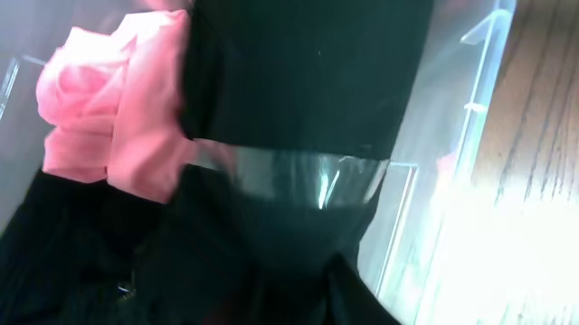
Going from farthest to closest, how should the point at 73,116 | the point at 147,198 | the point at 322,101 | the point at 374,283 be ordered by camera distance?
the point at 374,283, the point at 147,198, the point at 73,116, the point at 322,101

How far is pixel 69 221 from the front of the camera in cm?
21.2

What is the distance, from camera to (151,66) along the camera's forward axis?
0.678 ft

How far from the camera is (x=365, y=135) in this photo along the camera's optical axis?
0.571 ft

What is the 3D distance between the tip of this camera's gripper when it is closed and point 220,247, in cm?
9.7

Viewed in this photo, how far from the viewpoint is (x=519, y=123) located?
0.25m

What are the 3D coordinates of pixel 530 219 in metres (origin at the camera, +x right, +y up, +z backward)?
(0.199, -0.047, -0.242)

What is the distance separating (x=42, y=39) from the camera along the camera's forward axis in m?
0.26

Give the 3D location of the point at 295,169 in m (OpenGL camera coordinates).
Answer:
(0.002, -0.003, -0.163)

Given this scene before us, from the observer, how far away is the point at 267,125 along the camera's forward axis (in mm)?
172

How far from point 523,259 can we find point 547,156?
89 mm

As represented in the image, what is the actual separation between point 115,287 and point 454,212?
267 mm

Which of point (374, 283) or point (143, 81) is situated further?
point (374, 283)

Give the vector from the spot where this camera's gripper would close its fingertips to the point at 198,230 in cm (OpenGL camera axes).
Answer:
(-5.8, -0.9, -8.9)

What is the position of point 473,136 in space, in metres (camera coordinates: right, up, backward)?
(0.157, 0.023, -0.252)

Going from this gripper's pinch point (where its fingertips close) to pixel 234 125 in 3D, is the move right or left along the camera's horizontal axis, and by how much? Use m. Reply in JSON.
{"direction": "left", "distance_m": 0.033}

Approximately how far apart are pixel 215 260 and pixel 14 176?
0.16 meters

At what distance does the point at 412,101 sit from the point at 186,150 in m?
0.19

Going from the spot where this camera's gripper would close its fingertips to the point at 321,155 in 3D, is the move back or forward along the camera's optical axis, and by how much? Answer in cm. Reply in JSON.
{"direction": "forward", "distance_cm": 7.2}

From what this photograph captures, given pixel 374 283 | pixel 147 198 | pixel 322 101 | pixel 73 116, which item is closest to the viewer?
pixel 322 101

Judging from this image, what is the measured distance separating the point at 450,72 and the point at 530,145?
0.09 m

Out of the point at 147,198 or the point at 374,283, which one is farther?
the point at 374,283

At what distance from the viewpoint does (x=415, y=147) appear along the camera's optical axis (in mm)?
255

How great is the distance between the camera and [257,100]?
174mm

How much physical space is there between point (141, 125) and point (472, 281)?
0.29 m

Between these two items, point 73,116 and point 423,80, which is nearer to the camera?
point 73,116

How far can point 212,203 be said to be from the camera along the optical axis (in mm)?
183
